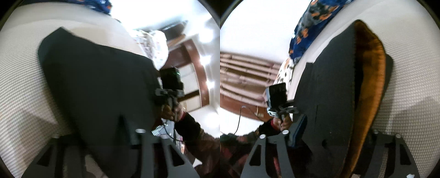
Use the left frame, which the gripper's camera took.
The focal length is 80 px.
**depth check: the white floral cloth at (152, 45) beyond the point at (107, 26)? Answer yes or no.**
Yes.

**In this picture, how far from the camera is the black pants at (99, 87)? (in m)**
0.123 meters or so.

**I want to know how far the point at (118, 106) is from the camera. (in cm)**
Approximately 13.6 centimeters.

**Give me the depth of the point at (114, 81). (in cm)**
Looks like 15.0 centimeters.

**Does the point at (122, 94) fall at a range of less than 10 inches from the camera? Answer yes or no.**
Yes.

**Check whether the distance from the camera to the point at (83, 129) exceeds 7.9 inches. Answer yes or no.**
No.

